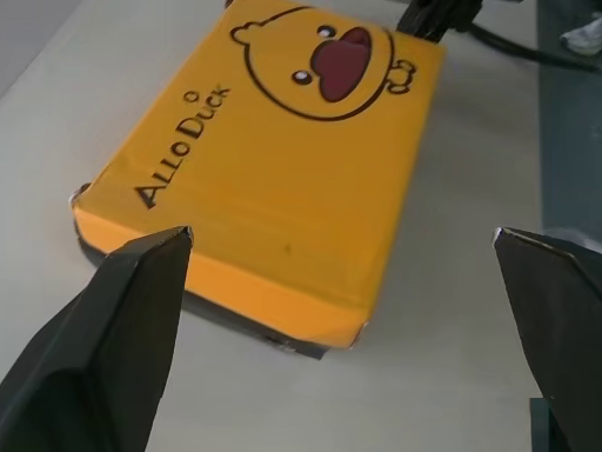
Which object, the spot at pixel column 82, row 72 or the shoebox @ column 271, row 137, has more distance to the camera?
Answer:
The spot at pixel column 82, row 72 is deeper.
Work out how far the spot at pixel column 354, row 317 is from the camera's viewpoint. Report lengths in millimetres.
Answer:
I'd say 182 mm.
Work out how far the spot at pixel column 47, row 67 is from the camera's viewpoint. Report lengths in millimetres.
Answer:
The depth is 293 mm.
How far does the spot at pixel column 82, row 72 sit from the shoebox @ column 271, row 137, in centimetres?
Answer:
Roughly 15.8 cm.
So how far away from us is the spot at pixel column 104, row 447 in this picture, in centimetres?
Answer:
6.8 cm.
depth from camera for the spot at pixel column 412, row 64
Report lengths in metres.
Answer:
About 0.256 m.
